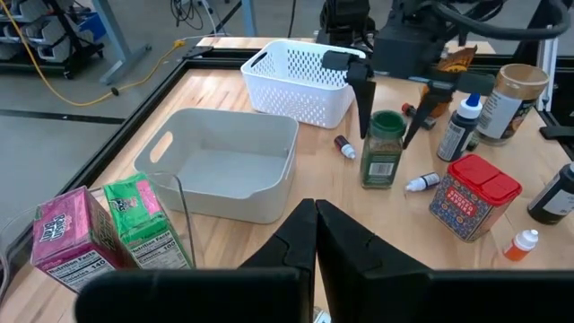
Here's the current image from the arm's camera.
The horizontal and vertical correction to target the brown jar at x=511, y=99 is 11.8 inches to the right and 0.1 inches up.
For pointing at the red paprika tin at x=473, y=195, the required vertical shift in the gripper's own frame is down.
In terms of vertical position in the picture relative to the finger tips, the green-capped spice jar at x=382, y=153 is further up.
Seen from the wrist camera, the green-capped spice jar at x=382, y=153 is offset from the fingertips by 4.1 inches to the right.
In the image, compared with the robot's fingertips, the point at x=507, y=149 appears higher.
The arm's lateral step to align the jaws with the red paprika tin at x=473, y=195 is 7.4 inches to the right.
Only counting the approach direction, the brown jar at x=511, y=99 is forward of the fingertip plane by 12.4 inches.
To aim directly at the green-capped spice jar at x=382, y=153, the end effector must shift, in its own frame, down.
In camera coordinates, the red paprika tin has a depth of 12.2 inches.
